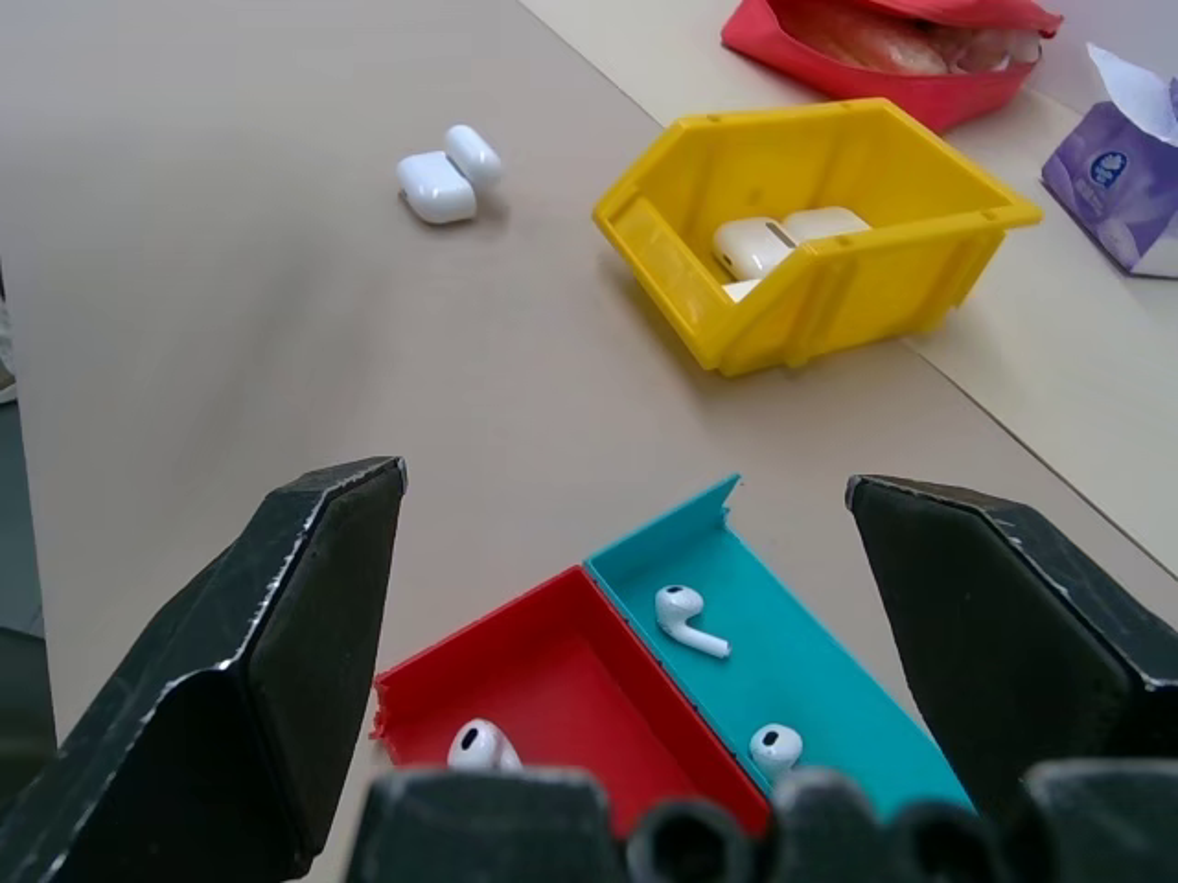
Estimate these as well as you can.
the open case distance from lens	386 mm
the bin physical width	156 mm
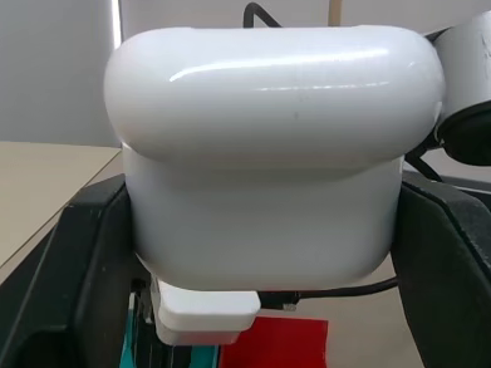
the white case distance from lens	76 mm
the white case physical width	46 mm
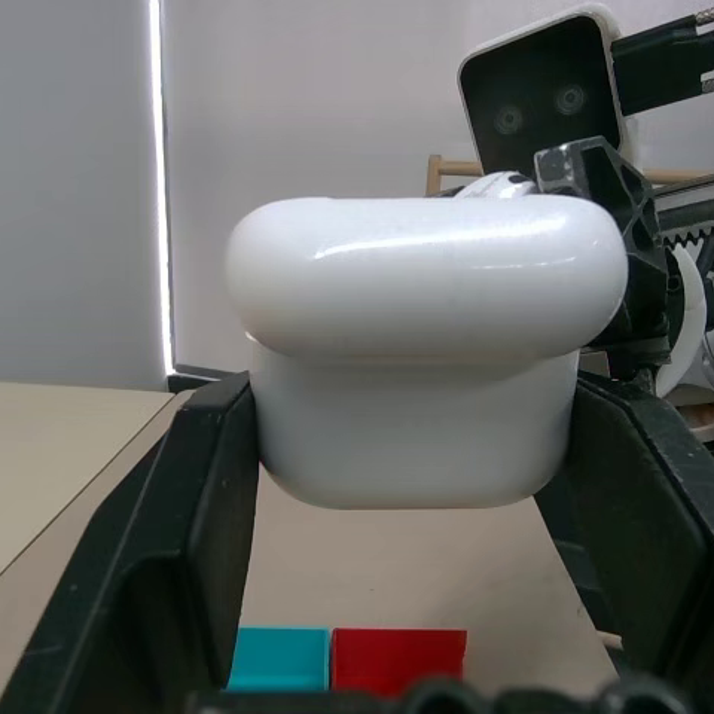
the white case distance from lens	78 mm
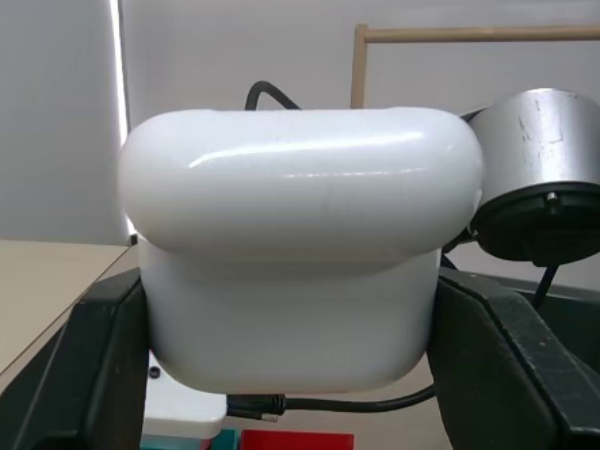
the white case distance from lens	78 mm
